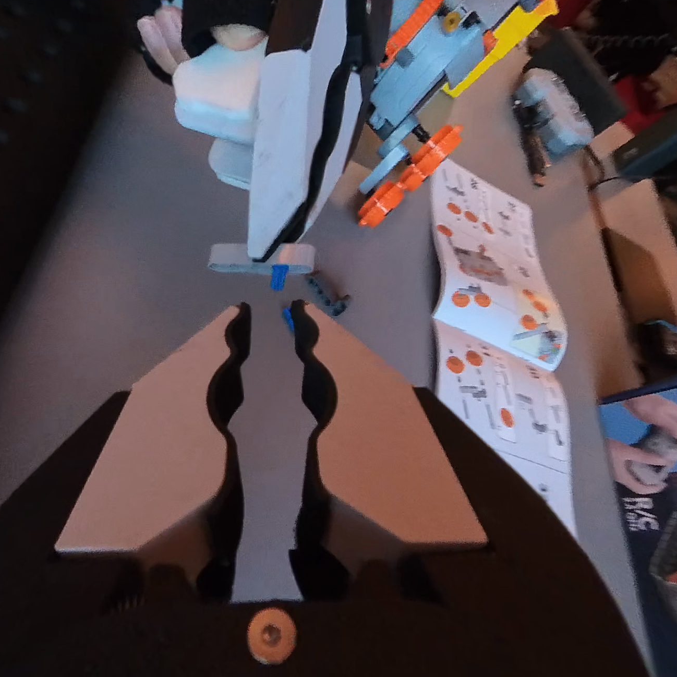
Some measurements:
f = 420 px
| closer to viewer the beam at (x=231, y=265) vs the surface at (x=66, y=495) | surface at (x=66, y=495) |
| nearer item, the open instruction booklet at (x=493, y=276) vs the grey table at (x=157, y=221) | grey table |
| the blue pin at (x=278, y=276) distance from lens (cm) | 14 |
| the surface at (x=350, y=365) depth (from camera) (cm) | 10 |
